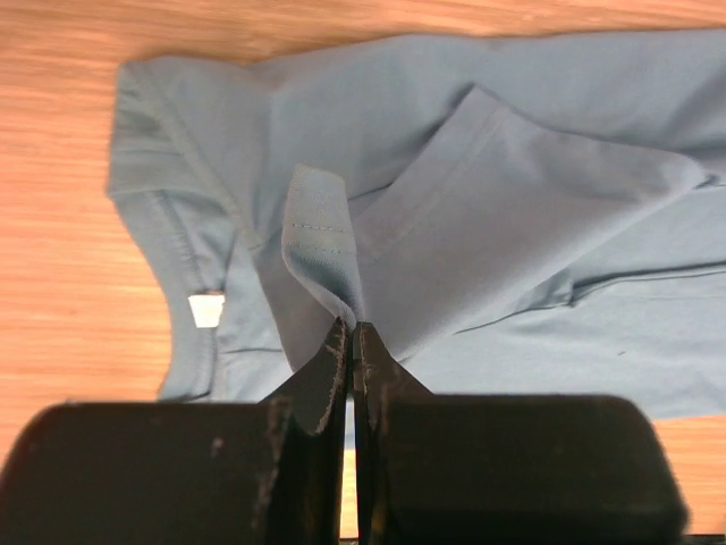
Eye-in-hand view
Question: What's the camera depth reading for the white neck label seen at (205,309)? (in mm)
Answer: It's roughly 281 millimeters from the lens.

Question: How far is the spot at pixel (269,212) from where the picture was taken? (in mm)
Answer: 248 millimeters, roughly.

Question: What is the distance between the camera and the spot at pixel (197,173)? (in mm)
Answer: The spot at pixel (197,173) sits about 236 millimeters away.

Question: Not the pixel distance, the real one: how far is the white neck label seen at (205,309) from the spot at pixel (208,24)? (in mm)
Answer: Roughly 160 millimeters.

